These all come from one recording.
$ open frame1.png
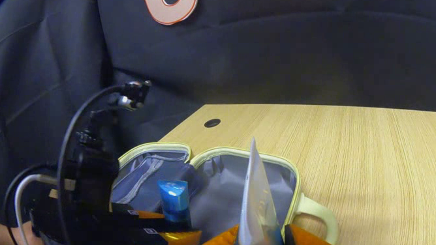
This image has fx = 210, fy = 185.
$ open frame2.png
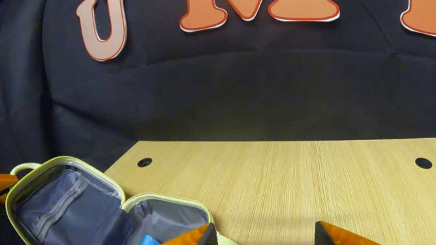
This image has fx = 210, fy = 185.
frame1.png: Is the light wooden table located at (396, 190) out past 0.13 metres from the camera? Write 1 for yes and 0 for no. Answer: 1
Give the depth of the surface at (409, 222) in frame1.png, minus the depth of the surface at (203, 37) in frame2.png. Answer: -0.298 metres
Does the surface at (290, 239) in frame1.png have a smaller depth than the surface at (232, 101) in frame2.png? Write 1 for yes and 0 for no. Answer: 1
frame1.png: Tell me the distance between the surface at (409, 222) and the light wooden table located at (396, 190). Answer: about 0.077 metres
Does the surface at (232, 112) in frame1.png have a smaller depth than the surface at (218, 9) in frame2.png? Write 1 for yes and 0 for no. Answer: 0
